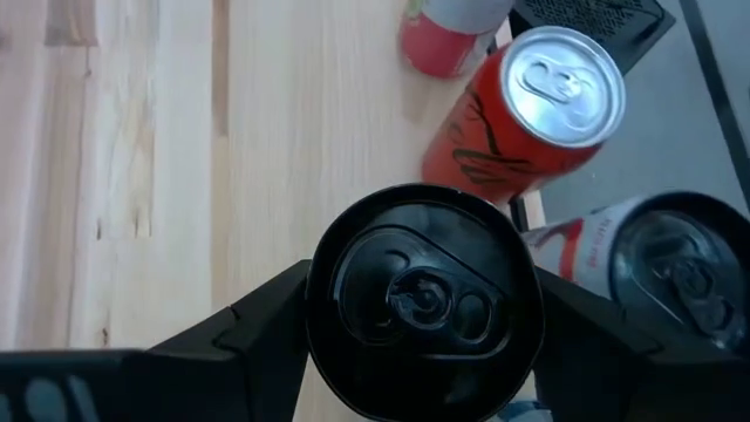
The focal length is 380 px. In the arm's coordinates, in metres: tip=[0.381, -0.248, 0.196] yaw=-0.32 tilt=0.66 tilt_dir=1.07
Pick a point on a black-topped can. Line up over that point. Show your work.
Black-topped can: at (425, 314)
Going straight down, the gripper lands at: (415, 277)
Gap right in the image ≈ -0.003 m
Gap up in the image ≈ -0.011 m
Image right, in the arm's axes = (cos(yaw), sin(yaw)) = (cos(-0.32), sin(-0.32)) = (0.949, -0.315)
Image up, in the arm's axes = (-sin(yaw), cos(yaw)) = (0.315, 0.949)
Move = gap right * image right + gap up * image up = -0.003 * (0.949, -0.315) + (-0.011) * (0.315, 0.949) = (-0.006, -0.009) m
Target = tip + move = (0.381, -0.248) + (-0.006, -0.009) = (0.375, -0.257) m
Distance to move = sqrt((-0.006)^2 + (-0.009)^2) = 0.011 m
Lined up to begin with (within 0.02 m)? 0.011 < 0.02, so yes
